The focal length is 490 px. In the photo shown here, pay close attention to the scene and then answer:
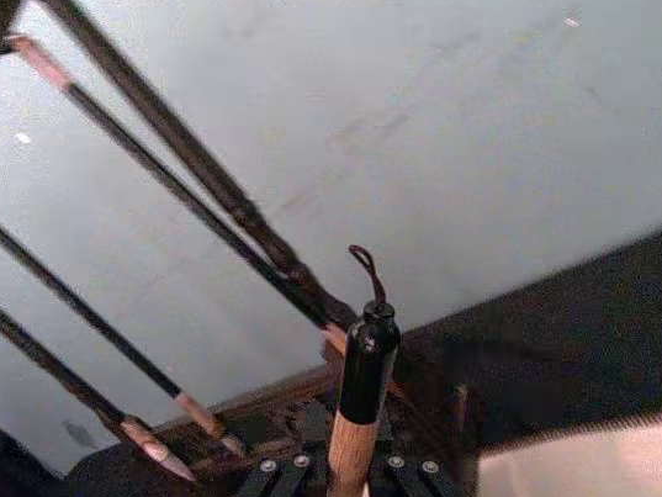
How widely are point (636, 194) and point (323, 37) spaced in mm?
234

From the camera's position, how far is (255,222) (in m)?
0.224

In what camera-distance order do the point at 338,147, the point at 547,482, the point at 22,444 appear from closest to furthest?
the point at 547,482 → the point at 338,147 → the point at 22,444

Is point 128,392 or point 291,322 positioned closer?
point 291,322

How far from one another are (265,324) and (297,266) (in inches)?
11.37

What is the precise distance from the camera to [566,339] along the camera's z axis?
0.310 metres

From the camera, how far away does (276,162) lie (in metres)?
0.391

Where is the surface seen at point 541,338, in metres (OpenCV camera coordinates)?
(0.142, 0.061, 0.326)

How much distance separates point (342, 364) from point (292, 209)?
193 mm

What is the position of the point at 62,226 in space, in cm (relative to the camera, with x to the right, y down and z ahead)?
(-28.4, -2.3, 50.6)

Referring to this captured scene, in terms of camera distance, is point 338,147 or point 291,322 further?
point 291,322

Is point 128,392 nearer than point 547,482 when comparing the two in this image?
No

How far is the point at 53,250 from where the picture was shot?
53.3cm

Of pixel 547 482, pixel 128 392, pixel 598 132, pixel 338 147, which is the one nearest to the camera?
pixel 547 482

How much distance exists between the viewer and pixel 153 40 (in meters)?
0.359

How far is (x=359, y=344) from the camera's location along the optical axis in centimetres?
11.6

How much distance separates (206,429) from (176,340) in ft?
0.886

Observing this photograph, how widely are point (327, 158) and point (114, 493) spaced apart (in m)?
0.541

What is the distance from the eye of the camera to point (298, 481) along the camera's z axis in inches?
4.87

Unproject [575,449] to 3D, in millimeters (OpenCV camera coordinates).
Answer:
(126, 104, 248)

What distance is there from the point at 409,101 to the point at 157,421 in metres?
0.586

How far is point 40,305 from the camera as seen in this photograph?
1.980 ft

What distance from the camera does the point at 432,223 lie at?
384 millimetres
